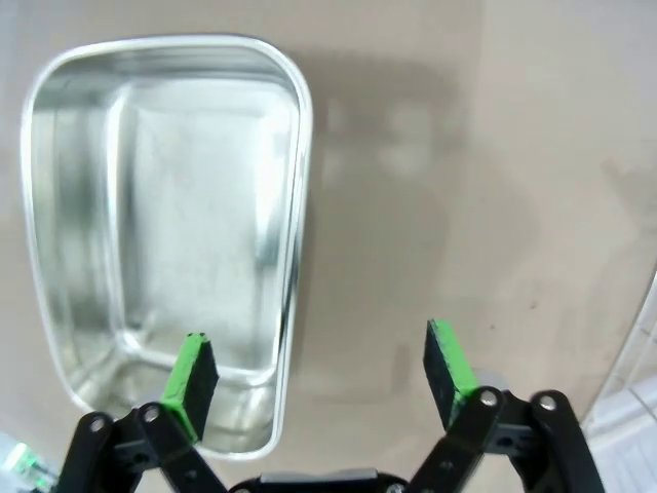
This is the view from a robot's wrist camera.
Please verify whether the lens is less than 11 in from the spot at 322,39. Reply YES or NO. YES.
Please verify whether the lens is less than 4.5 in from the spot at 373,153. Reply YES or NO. NO.
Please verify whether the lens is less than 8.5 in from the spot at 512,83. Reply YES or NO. YES.
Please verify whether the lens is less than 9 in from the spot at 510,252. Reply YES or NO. YES.
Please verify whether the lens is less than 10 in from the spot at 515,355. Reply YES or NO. YES.
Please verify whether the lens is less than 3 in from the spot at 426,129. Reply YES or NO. NO.
